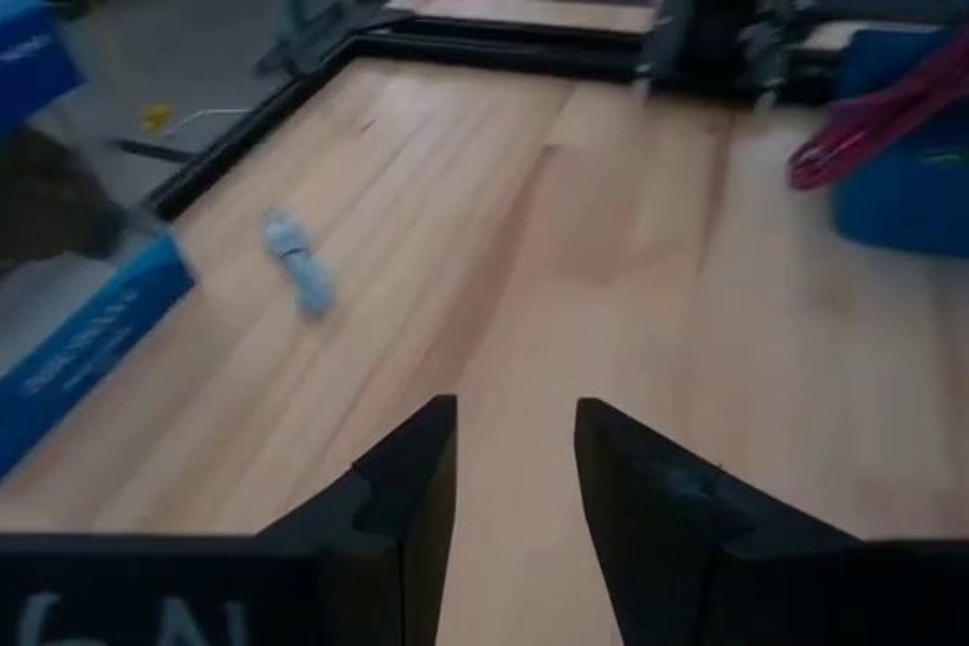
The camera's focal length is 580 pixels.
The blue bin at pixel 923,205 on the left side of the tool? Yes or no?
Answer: no
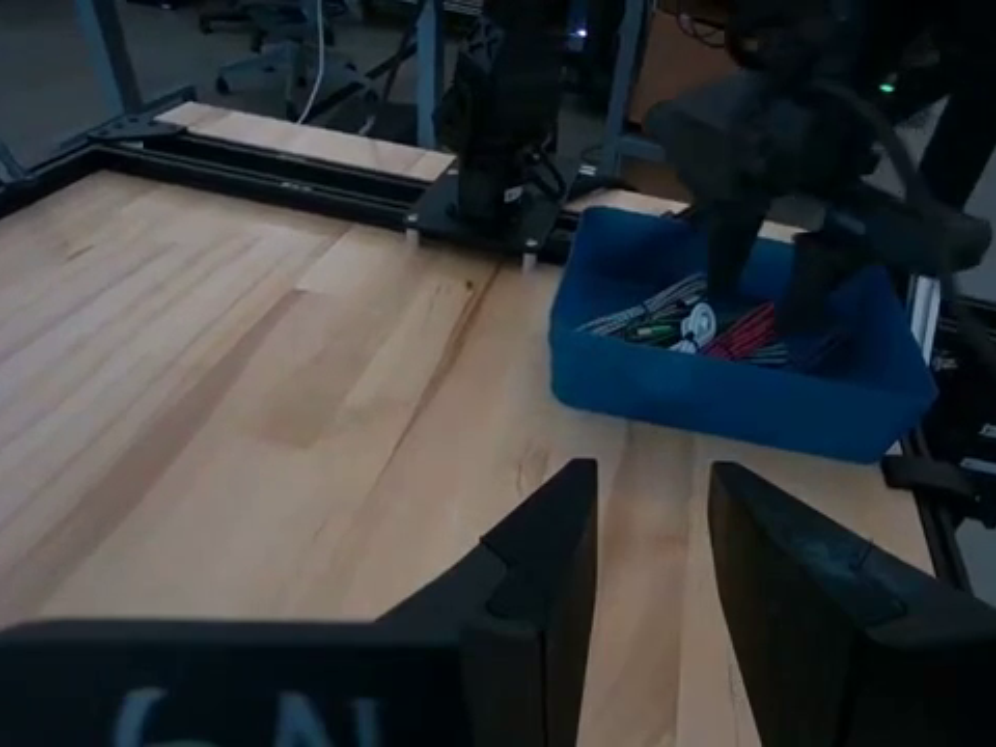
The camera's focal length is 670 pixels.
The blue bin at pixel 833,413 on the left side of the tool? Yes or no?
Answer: no
